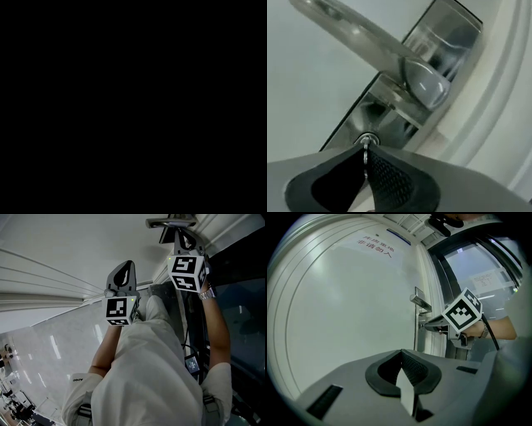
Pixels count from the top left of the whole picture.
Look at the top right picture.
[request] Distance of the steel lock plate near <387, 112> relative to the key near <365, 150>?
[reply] 1.7 in
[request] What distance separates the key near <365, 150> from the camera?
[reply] 4.2 in
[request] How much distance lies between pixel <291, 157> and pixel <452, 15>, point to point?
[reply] 10.9 in
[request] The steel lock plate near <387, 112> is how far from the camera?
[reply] 5.0 in
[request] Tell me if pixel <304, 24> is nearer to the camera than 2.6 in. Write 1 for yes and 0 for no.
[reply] 0
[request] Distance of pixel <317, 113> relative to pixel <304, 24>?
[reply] 4.6 in
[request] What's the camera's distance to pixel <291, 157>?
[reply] 4.9 in
